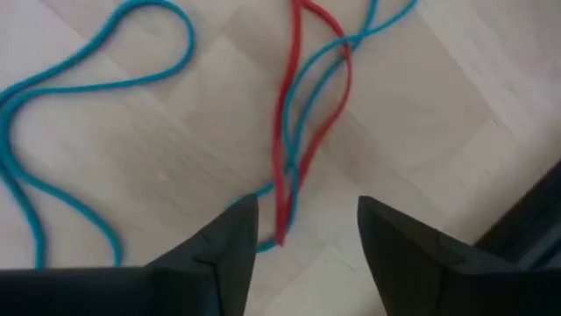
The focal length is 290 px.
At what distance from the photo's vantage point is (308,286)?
13.4 centimetres

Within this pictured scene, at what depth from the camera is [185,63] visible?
0.345 feet

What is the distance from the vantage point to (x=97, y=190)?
4.36 inches

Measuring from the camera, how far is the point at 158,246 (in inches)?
4.70

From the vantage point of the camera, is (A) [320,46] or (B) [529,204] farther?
(B) [529,204]

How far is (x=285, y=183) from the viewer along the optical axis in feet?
0.397

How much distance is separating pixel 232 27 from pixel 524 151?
0.474ft

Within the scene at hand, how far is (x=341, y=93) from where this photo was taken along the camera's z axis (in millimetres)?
116

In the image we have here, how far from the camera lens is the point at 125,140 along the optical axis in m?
0.108

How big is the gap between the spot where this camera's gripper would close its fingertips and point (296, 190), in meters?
0.015

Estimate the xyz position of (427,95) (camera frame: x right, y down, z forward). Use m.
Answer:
(0.063, -0.028, 0.121)

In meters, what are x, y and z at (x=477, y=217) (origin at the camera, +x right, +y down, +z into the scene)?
(0.097, 0.028, 0.139)

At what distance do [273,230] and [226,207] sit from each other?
2.3 cm

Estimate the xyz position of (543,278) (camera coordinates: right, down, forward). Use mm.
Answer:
(37, 17, 40)

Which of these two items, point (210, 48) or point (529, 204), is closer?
point (210, 48)

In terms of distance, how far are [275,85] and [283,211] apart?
53 millimetres

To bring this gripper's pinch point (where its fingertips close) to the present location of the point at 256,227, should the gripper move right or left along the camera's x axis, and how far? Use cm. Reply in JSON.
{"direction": "left", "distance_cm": 2.0}

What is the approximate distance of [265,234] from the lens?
0.411 feet

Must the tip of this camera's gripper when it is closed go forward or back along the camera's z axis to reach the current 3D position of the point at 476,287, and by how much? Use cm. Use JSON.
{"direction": "back", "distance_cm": 5.8}

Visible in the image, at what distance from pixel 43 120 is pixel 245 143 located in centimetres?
7.4

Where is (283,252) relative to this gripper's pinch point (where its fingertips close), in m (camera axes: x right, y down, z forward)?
(-0.010, 0.023, 0.019)

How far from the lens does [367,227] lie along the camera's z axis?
0.312 feet

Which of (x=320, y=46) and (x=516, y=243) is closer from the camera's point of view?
(x=320, y=46)

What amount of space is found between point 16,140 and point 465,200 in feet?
0.624

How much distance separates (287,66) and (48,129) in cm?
9.2
